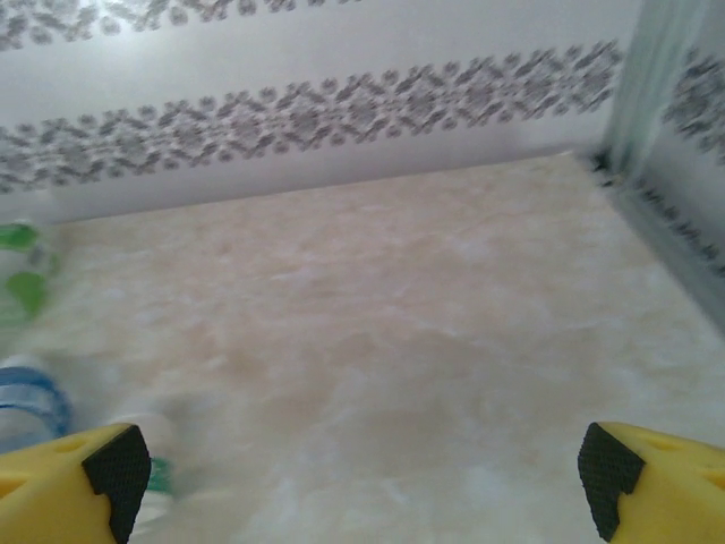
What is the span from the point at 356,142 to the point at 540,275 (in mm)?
236

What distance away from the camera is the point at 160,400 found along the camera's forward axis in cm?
31.2

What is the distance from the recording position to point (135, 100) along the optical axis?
42.0 cm

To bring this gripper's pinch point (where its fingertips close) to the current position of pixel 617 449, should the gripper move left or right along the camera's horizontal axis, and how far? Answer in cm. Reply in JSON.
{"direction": "right", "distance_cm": 4.6}

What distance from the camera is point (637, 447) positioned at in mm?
77

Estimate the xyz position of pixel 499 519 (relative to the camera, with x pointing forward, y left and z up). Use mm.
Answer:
(238, -73, -131)

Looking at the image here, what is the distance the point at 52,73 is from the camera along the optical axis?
39.7cm

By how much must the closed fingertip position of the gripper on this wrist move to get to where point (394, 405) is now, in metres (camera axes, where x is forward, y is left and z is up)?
(0.198, -0.020, -0.049)

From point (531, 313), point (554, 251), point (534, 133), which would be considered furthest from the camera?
point (534, 133)

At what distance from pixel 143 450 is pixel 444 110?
0.440 m

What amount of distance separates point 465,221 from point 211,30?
283mm

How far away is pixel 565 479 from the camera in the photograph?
0.248 m

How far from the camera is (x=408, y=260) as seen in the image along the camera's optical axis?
38.8cm

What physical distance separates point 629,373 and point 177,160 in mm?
449

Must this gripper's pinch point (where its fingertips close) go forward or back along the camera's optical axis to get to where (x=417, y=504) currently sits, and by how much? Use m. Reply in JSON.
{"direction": "forward", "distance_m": 0.154}

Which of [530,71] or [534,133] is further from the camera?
[534,133]

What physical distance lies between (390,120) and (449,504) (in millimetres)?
359

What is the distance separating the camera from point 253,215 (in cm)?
45.7

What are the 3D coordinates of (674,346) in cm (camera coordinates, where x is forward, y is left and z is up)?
(30.1, -21.3, -4.7)

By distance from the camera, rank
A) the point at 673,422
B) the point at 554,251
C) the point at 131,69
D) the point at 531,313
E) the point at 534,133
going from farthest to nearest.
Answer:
the point at 534,133
the point at 131,69
the point at 554,251
the point at 531,313
the point at 673,422

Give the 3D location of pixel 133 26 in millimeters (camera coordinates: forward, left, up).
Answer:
(379, 197, 215)

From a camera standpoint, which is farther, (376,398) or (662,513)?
(376,398)

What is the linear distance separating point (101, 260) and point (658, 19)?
0.567 metres

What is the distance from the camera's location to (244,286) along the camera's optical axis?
1.264ft

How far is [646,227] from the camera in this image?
401 mm

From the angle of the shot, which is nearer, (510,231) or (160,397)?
(160,397)

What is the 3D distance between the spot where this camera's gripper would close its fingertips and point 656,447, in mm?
54
